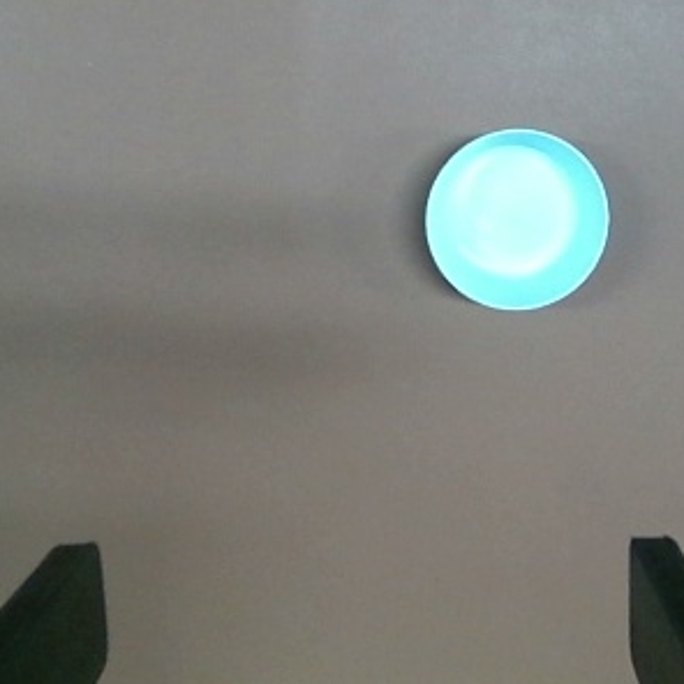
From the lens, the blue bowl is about 61.8 cm away.
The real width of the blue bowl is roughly 12.3 cm.
